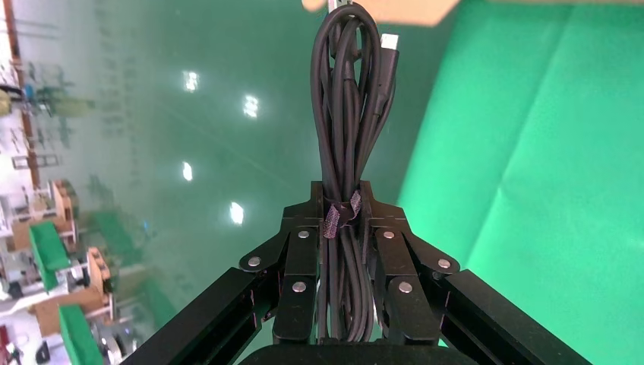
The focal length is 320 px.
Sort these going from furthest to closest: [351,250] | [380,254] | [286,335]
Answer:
[351,250], [380,254], [286,335]

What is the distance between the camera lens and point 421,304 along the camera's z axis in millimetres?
88

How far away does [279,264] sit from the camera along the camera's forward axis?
0.362ft

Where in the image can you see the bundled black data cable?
[348,163]

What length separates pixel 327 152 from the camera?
148 millimetres

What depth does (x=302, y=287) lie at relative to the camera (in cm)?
9.3

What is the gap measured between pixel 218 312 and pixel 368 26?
0.118m

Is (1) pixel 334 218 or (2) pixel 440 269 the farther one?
(1) pixel 334 218

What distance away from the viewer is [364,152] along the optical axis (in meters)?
0.148

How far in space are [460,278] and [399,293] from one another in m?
0.022

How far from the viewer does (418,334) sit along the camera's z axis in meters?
0.079

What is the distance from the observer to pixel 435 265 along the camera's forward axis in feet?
0.348

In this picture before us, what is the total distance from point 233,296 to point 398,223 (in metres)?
0.069

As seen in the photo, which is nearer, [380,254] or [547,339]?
[547,339]

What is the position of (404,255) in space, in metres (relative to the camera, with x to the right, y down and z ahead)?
(0.029, 0.025, 0.108)

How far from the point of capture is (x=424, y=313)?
0.085 metres

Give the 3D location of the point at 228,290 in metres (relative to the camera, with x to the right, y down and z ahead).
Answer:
(-0.026, 0.031, 0.095)

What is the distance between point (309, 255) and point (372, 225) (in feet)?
0.108
